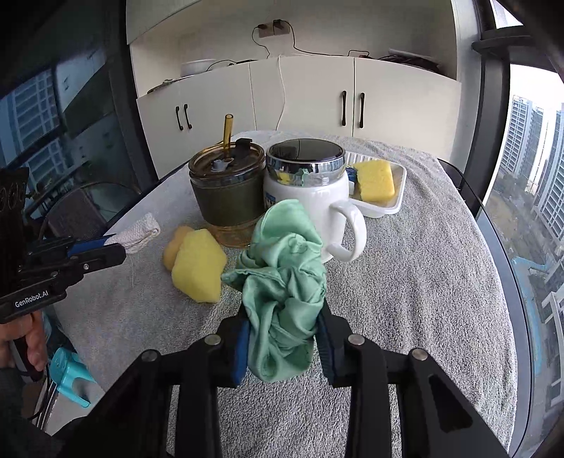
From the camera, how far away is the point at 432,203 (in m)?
0.319

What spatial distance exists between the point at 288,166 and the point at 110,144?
1565mm

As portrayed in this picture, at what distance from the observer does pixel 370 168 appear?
1.018 ft

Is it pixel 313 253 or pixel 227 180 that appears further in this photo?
pixel 227 180

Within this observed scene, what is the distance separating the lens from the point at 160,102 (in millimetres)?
803

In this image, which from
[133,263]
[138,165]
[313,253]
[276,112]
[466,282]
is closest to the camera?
[313,253]

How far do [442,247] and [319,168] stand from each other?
0.217 m

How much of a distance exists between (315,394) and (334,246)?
0.470ft

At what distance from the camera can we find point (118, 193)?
1139 millimetres

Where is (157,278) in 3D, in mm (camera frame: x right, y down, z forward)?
(-159, 43, 239)

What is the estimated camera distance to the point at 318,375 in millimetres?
154

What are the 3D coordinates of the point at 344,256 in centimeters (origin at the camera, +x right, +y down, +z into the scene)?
(6.0, 1.2, 20.4)

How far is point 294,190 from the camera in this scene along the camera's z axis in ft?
0.594

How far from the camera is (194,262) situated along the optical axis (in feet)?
0.622

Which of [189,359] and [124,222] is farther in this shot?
[124,222]

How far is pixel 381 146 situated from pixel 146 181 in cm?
134.7

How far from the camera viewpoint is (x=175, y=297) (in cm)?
21.8

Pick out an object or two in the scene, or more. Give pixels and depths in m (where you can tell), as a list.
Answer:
- yellow sponge (199, 270): 0.191 m
- white tray (388, 208)
- grey towel (405, 299): 0.196 m
- tan rounded sponge (176, 243)
- green satin scrunchie (284, 282): 0.103 m
